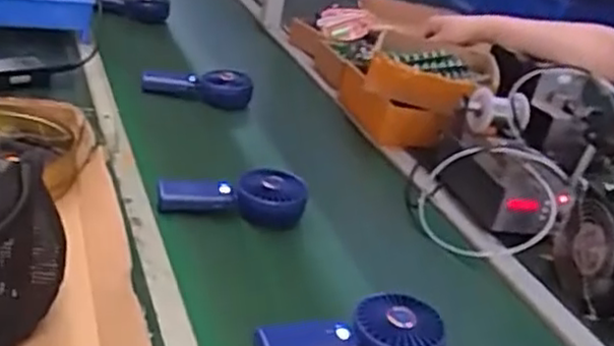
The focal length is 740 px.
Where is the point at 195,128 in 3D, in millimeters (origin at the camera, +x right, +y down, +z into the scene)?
(-178, -71, 1170)

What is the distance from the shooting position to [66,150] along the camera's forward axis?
83.6 cm

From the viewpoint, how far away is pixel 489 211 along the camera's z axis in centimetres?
96.9

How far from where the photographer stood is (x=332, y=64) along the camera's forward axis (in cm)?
137.2

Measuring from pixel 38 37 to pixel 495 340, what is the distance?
0.837 m

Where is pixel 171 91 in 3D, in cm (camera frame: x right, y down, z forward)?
(-21.5, -13.0, 115.5)

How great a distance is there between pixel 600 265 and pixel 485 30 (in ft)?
1.804

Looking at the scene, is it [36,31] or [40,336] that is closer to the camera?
[40,336]

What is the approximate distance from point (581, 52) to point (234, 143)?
2.009 feet

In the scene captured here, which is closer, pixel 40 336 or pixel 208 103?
pixel 40 336

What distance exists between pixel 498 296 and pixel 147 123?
1.982 ft

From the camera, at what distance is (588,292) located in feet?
2.883

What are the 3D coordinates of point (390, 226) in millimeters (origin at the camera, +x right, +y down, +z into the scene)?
(112, 71, 1008)

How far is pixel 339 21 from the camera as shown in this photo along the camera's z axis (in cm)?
148.6

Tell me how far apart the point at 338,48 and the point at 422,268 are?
0.643 meters

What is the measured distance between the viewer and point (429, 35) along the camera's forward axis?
1341 millimetres

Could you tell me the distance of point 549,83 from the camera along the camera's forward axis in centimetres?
126.6

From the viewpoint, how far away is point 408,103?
1.152 meters

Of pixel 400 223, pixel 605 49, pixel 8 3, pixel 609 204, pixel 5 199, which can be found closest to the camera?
pixel 5 199

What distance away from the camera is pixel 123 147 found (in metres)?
0.953

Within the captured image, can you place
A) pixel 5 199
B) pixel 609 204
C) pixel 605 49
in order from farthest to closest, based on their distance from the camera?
1. pixel 605 49
2. pixel 609 204
3. pixel 5 199

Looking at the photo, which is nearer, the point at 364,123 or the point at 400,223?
the point at 400,223

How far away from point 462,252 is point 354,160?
29.8 cm
